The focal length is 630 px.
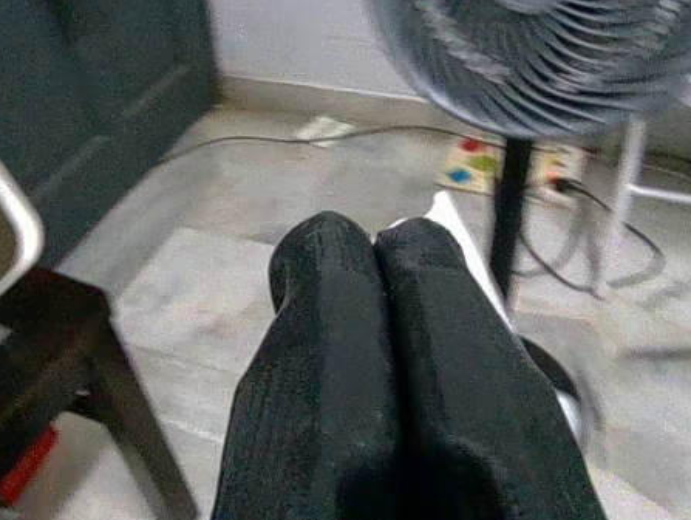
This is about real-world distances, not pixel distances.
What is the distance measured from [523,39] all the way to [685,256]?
2.755 ft

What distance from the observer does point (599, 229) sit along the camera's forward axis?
118.6 cm

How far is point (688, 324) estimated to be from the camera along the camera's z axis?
1026 mm

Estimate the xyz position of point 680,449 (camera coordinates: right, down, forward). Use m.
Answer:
(0.451, 0.254, 0.886)

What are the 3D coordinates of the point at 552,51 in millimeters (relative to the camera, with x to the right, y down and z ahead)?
(146, -147, 444)

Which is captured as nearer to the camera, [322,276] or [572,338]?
[322,276]

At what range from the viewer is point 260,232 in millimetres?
1231

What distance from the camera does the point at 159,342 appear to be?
41.57 inches

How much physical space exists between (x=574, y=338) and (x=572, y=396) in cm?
12.2

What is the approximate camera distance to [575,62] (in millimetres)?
440

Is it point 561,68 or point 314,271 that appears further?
point 561,68

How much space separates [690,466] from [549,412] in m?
0.949

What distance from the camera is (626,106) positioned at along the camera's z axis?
439 millimetres

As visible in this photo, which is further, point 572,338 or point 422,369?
point 572,338

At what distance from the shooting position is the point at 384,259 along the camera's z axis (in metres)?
0.088

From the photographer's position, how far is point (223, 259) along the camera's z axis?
118.4cm
